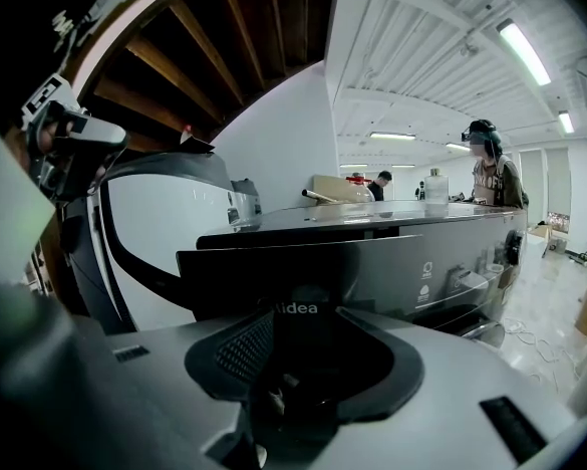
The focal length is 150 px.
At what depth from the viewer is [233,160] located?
141.7 centimetres

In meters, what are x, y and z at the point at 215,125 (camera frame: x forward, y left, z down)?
(1.240, 0.798, -1.089)

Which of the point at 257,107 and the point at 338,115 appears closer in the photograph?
the point at 257,107

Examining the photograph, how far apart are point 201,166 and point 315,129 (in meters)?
1.394

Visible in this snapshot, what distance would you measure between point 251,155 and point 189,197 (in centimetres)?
130.7

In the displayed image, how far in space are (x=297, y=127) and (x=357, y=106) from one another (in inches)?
70.53

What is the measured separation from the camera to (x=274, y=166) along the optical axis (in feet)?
4.735

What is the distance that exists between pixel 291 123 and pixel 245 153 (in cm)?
55.5

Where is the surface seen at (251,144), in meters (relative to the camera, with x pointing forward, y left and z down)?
(1.379, 0.436, -0.913)

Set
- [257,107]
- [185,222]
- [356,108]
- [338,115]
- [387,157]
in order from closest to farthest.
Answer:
1. [185,222]
2. [257,107]
3. [356,108]
4. [338,115]
5. [387,157]

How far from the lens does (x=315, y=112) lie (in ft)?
4.265

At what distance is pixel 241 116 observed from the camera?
50.55 inches

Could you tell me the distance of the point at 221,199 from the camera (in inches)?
17.83

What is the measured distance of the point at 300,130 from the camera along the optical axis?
1346 mm

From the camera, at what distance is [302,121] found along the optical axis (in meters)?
1.320

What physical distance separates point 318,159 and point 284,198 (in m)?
0.531

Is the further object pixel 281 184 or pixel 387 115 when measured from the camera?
pixel 387 115

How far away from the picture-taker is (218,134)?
1.317 m

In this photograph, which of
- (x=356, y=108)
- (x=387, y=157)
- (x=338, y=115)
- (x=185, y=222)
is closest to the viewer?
(x=185, y=222)

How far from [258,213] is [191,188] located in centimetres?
91.2

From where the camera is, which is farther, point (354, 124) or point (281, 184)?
point (354, 124)

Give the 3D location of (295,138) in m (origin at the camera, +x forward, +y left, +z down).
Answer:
(1.369, -0.007, -0.973)

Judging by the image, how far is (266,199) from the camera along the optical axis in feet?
5.001
